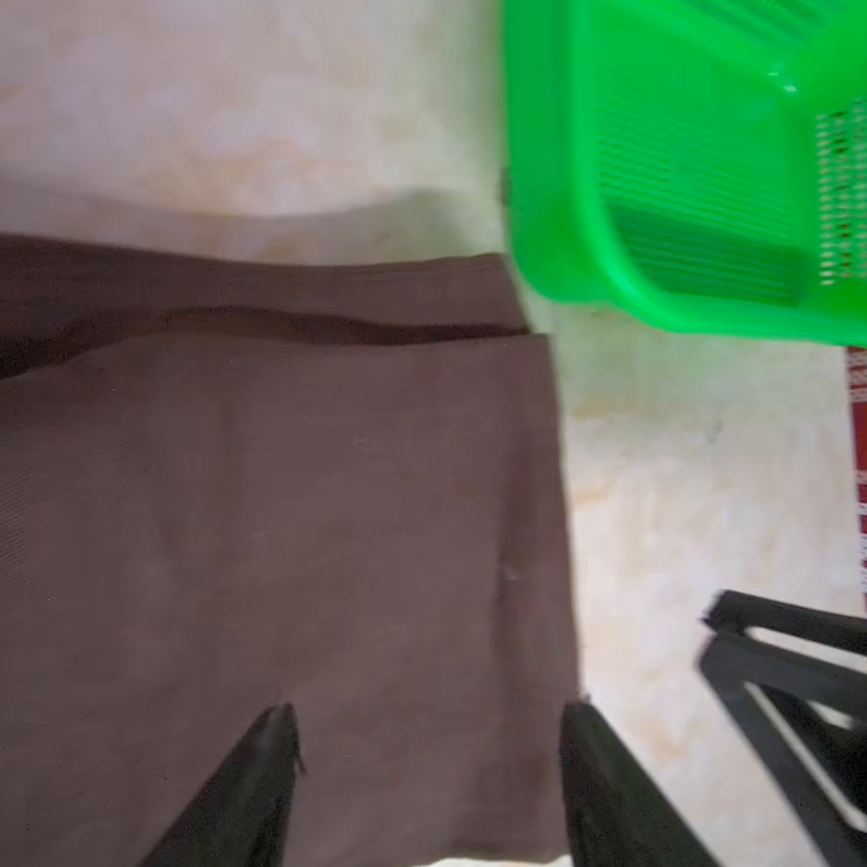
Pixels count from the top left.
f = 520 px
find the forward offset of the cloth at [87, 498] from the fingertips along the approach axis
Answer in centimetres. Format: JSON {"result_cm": 9.6}
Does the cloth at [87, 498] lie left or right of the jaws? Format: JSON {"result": "left"}
